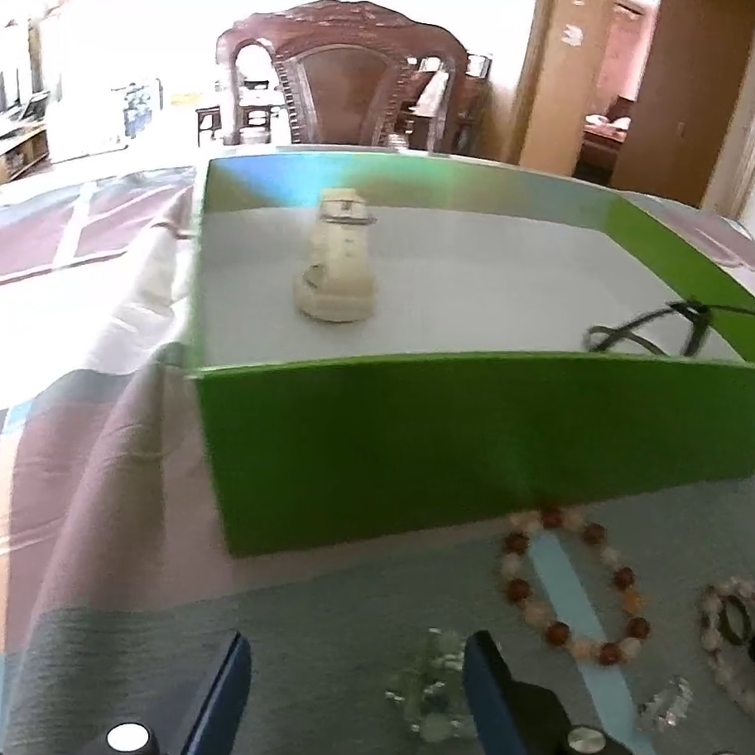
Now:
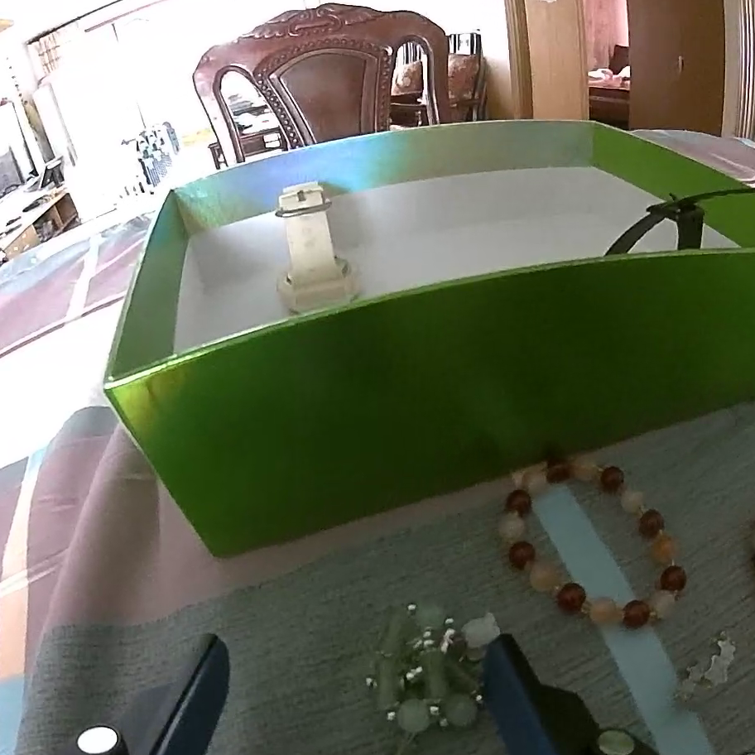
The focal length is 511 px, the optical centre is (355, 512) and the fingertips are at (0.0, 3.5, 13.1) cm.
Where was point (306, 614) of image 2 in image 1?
[325, 624]
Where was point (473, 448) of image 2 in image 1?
[479, 488]
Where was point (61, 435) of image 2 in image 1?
[51, 394]
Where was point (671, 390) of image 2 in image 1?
[656, 466]
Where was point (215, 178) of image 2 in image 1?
[248, 161]
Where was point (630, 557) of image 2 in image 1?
[604, 605]
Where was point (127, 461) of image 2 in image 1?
[134, 437]
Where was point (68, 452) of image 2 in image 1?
[60, 414]
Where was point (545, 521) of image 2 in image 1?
[536, 564]
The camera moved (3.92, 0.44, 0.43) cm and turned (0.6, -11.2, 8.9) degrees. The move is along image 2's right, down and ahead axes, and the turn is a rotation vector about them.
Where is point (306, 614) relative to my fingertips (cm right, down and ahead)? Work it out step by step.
Match in image 1: (325, 624)
Lens distortion: small
Corrected for the turn = (325, 624) rotated by (-0.6, 11.2, -8.9) degrees = (443, 626)
Parallax in x = 443 − 306 = 137 px
Pixels from centre = 443 − 355 = 88 px
Depth = (focal length × move right − pixels from centre × move ahead) ÷ parallax = (511 × 3.92 − 88 × 0.43) ÷ 137 = (2003.12 − 37.84) ÷ 137 = 1965.28 ÷ 137 = 14.3 cm
Right of the camera = (x − centre x) × depth ÷ focal length = (306 − 355) × 14.3 ÷ 511 = -1.4 cm
Down from the camera = (y − centre y) × depth ÷ focal length = (614 − 512) × 14.3 ÷ 511 = 2.9 cm
Offset = (right, down, depth) − fingertips = (-1.4, 2.9, 14.3) − (0.0, 3.5, 13.1) = (-1.4, -0.6, 1.2) cm
Would the fingertips close on that exact spot? maybe
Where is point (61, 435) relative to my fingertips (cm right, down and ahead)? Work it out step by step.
Match in image 1: (51, 394)
Lens distortion: noticeable, but triangulation still works here
Corrected for the turn = (51, 394) rotated by (-0.6, 11.2, -8.9) degrees = (161, 447)
Parallax in x = 161 − 61 = 100 px
Pixels from centre = 161 − 355 = -194 px
Depth = (focal length × move right − pixels from centre × move ahead) ÷ parallax = (511 × 3.92 − (-194) × 0.43) ÷ 100 = (2003.12 − (-83.42)) ÷ 100 = 2086.54 ÷ 100 = 20.9 cm
Right of the camera ≈ -13.8 cm
Down from the camera ≈ -3.6 cm
Offset = (right, down, depth) − fingertips = (-13.8, -3.6, 20.9) − (0.0, 3.5, 13.1) = (-13.8, -7.1, 7.8) cm
Would the fingertips close on that exact spot? no
